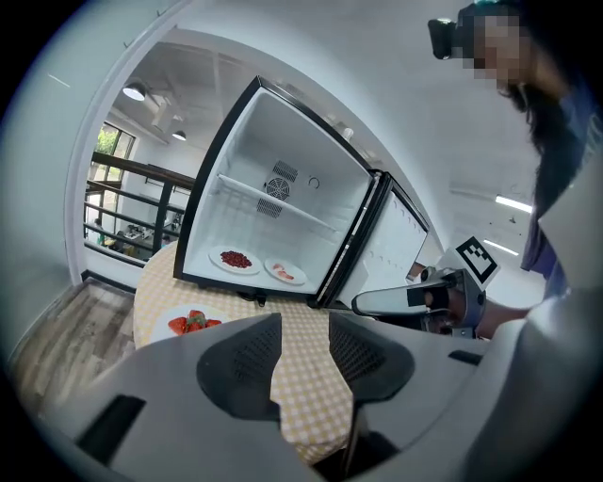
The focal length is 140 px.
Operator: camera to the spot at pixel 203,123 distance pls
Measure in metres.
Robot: It's 2.926 m away.
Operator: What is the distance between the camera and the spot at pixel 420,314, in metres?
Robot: About 0.115 m from the camera.
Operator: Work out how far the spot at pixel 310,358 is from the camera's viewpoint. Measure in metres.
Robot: About 0.259 m from the camera.
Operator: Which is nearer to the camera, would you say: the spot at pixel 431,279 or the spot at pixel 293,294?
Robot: The spot at pixel 431,279, it seems.
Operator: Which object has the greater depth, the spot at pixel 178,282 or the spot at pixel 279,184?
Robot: The spot at pixel 279,184 is more distant.
